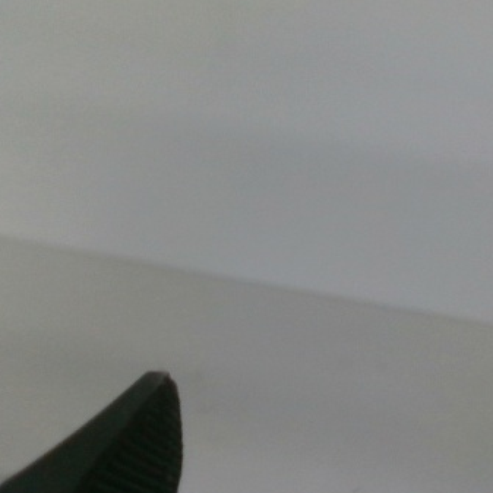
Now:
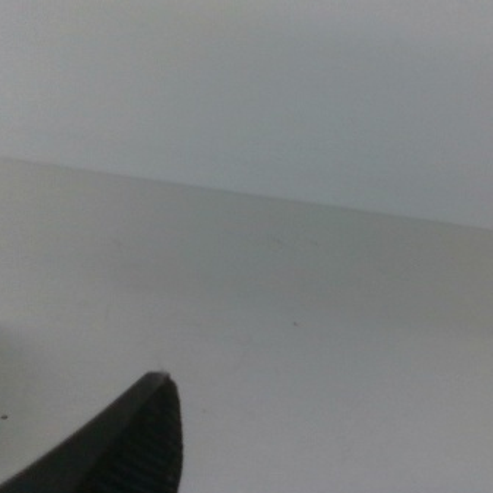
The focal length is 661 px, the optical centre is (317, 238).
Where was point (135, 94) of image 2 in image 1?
[210, 207]
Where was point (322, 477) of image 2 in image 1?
out of view
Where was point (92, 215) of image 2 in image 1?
[172, 348]
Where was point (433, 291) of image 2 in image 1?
out of view
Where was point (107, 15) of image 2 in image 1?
[182, 138]
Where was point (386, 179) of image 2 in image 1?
[455, 290]
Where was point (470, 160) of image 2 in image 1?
out of view
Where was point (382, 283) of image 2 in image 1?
[444, 435]
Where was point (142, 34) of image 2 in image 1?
[216, 156]
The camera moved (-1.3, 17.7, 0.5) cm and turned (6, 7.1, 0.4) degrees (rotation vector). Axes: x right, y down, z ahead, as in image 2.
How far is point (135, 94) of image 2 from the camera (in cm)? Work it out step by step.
Same point in image 1: (210, 207)
Lens distortion: small
With the camera's turn undone = (210, 207) rotated by (-6, -7.1, -0.4) degrees = (124, 278)
Disparity in y = 278 − 94 = 184 px
Pixels from centre = 278 − 238 = 40 px
Depth = (focal length × move down − pixels from centre × move ahead) ÷ disparity = (661 × 17.7 − 40 × 0.5) ÷ 184 = (11699.7 − 20) ÷ 184 = 11679.7 ÷ 184 = 63.5 cm
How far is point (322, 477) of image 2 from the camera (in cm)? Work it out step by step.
Same point in image 1: out of view, so can't triangulate
Depth ≈ 33.6 cm
